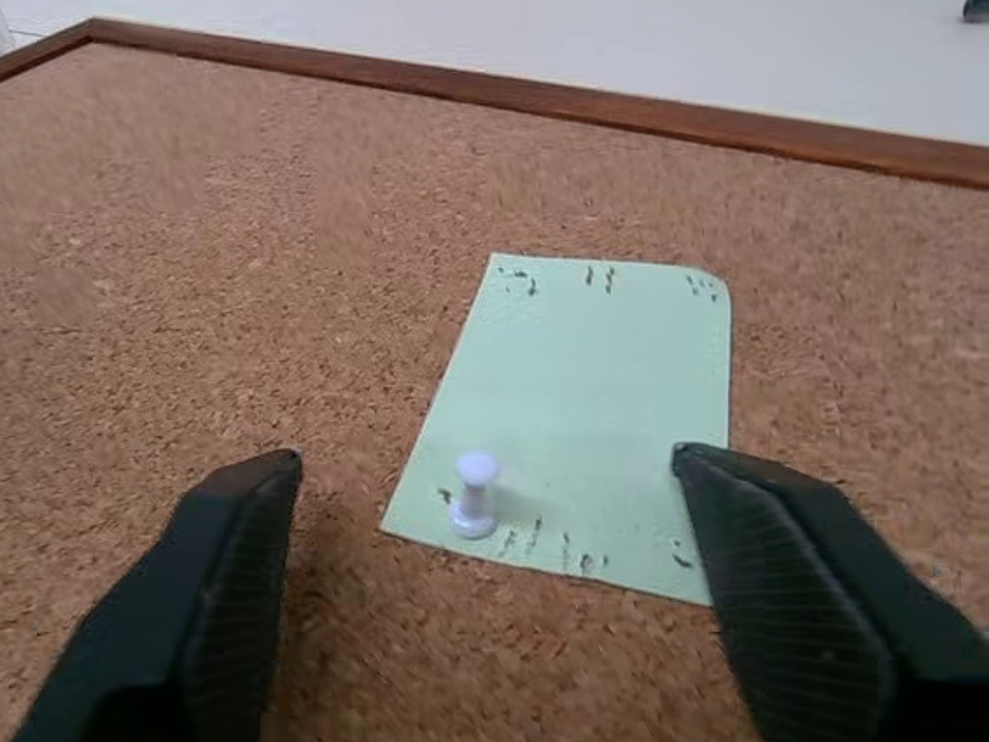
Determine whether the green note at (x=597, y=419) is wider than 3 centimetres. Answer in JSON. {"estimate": true}
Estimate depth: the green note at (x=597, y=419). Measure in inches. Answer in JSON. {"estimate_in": 4.6}
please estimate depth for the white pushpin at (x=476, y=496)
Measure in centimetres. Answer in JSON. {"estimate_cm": 10.1}
